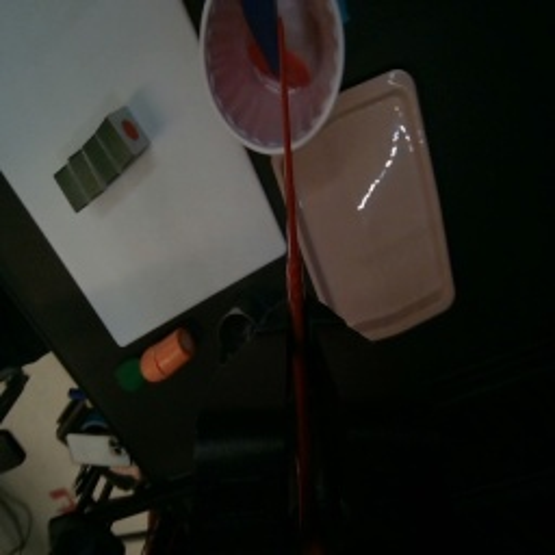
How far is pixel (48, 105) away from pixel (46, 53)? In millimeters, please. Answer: Approximately 40 millimeters.
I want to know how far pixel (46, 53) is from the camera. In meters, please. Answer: 0.352 meters.
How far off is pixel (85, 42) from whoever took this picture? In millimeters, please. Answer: 346 millimeters.
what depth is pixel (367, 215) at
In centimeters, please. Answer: Looks like 39.5 centimeters.
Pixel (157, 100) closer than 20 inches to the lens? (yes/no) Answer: yes
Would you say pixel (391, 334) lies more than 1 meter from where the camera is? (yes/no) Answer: no
